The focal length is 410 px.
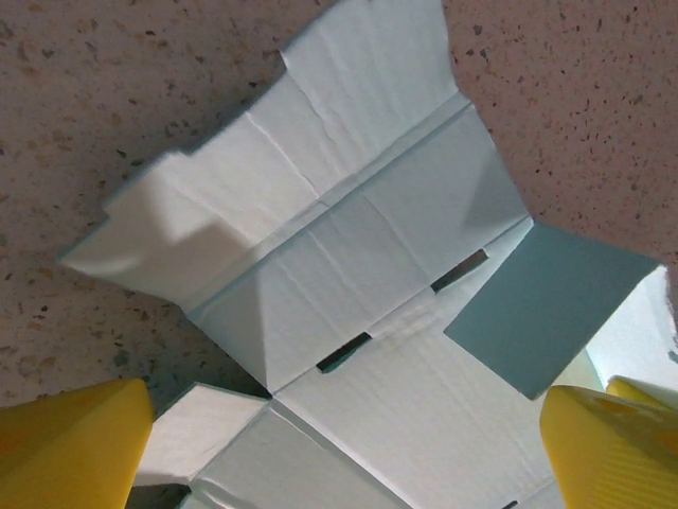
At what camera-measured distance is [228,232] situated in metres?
0.114

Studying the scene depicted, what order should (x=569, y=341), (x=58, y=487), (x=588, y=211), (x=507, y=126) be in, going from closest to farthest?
(x=58, y=487) < (x=569, y=341) < (x=507, y=126) < (x=588, y=211)

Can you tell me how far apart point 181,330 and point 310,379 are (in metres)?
0.045

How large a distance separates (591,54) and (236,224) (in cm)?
18.1

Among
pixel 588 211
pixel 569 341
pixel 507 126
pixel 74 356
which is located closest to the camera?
pixel 569 341

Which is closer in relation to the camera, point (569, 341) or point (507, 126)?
point (569, 341)

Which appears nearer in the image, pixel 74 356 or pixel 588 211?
pixel 74 356

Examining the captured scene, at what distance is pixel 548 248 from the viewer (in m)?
0.119

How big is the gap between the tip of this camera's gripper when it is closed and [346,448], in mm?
71

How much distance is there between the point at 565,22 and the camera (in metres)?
0.176

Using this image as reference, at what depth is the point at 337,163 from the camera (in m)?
0.115

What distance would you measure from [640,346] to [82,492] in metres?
0.151

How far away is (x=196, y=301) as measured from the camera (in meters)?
0.126

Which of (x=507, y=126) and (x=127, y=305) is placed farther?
(x=507, y=126)

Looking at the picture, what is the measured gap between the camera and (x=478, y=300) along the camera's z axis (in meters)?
0.124

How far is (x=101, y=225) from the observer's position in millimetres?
108

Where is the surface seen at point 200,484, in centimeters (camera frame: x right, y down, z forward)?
(-4.6, 7.6, 13.5)

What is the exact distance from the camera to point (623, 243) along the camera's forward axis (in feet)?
0.731

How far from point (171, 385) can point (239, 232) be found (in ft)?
0.190

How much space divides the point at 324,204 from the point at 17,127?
0.081 meters

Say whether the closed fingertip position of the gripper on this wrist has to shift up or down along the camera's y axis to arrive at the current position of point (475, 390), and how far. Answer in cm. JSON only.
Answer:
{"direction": "down", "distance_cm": 1.9}

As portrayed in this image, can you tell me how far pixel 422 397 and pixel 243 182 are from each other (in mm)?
101

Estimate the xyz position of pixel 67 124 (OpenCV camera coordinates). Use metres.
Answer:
(-0.072, -0.034, 0.109)

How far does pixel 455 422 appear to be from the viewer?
0.164m

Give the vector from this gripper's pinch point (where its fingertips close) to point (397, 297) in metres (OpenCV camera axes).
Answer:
(0.017, -0.020, 0.038)

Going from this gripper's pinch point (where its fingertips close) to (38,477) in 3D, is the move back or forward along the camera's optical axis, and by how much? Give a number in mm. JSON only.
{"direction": "back", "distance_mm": 31}

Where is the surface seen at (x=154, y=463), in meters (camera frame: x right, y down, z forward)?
(-0.051, 0.058, 0.113)
